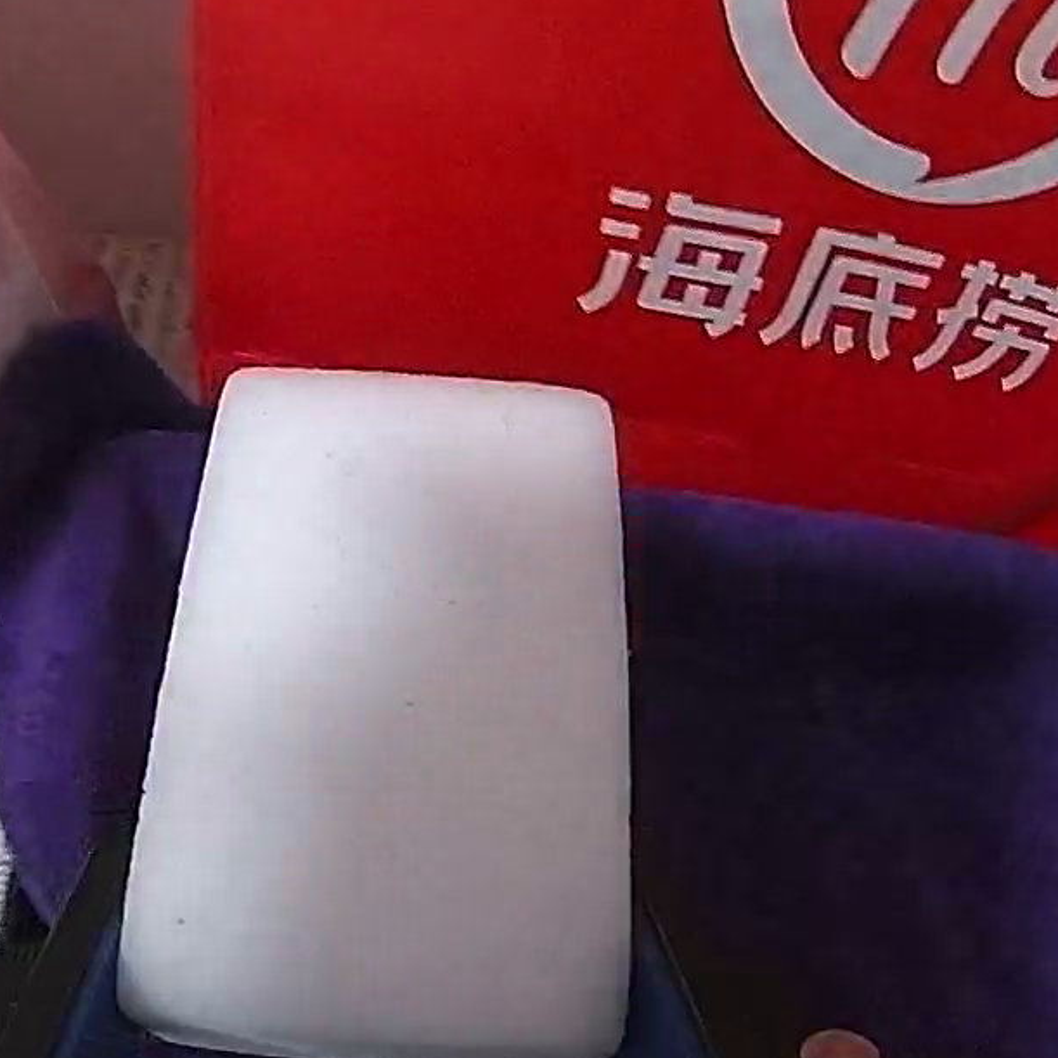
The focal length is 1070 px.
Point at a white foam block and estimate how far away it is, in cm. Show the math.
Pixel: (395, 716)
Edge pixels: (157, 704), (629, 737)
Size in the image = √((629 − 157)² + (737 − 704)²) = 473 px
Actual size ≈ 4.7 cm
Distance = focal length × actual size / size in the image = 1070 × 4.7 / 473 = 10.6 cm
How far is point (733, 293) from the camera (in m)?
0.170
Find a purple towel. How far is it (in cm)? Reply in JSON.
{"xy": [1001, 767], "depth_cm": 21.7}
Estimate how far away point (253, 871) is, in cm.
9.6
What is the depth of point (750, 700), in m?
0.217
